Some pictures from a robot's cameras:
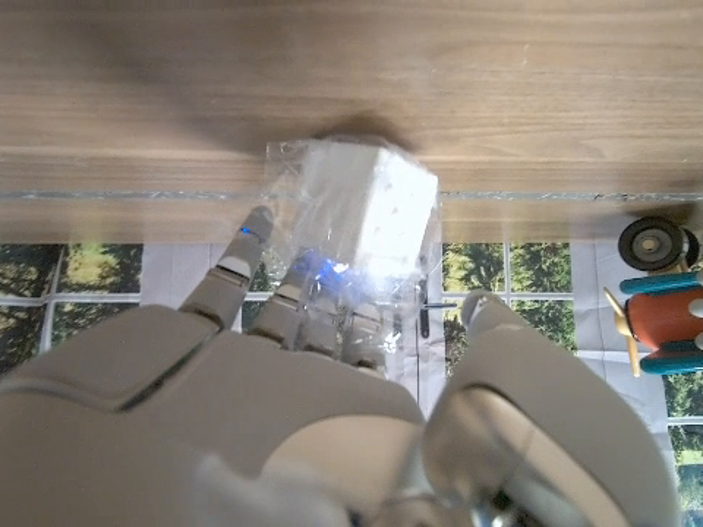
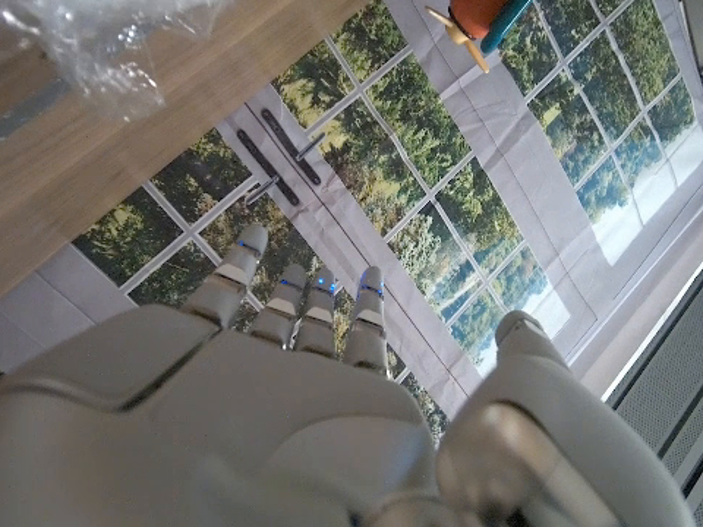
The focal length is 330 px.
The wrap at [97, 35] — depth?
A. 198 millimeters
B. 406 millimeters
A. 198 millimeters
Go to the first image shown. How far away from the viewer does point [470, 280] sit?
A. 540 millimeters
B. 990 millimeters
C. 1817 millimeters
A. 540 millimeters
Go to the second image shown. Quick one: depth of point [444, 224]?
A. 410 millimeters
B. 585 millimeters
B. 585 millimeters
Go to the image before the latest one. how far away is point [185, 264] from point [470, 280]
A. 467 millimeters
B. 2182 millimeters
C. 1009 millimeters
A. 467 millimeters
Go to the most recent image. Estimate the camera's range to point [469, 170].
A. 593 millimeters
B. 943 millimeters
A. 593 millimeters
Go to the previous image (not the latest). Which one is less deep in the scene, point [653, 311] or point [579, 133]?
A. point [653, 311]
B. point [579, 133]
B. point [579, 133]
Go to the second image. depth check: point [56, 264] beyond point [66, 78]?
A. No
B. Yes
B. Yes
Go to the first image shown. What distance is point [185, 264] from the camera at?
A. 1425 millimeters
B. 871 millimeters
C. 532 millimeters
C. 532 millimeters
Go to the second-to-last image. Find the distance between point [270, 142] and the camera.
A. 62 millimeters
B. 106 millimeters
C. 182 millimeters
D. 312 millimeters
C. 182 millimeters
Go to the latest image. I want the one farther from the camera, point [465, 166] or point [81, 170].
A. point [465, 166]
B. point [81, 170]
A. point [465, 166]
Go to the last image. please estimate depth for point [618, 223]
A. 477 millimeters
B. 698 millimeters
B. 698 millimeters
